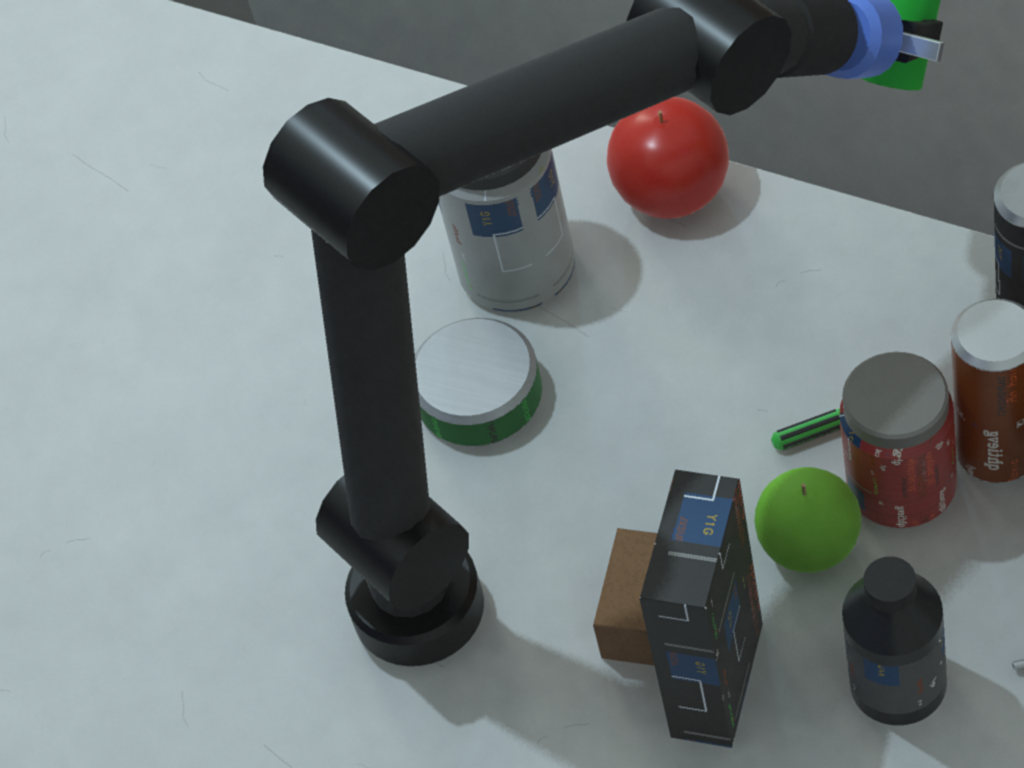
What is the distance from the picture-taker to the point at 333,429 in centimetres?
192.7

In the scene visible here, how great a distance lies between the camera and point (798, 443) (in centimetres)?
185.9

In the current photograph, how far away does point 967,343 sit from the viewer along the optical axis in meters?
1.73

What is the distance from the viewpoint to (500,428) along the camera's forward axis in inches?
74.22

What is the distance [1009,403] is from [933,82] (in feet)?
2.36

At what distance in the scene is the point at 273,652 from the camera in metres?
1.84

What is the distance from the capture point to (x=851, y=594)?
5.544 feet

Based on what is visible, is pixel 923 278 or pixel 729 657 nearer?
pixel 729 657

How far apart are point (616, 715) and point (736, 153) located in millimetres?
962

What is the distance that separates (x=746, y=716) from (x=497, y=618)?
6.86 inches

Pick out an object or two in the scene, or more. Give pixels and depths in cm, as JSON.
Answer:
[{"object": "bottle", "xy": [895, 643], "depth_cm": 166.7}, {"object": "screwdriver", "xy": [806, 430], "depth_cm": 185.5}]

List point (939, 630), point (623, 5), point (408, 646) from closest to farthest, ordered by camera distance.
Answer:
point (939, 630) → point (408, 646) → point (623, 5)

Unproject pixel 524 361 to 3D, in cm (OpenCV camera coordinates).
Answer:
(0.8, -1.5, 189.2)

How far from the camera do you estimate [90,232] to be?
80.91 inches

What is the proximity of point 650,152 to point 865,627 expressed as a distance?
0.41m

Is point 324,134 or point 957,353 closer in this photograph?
point 324,134

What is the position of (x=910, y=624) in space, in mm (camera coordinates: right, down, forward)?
(230, 139, 1664)

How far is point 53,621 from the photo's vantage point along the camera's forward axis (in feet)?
6.15
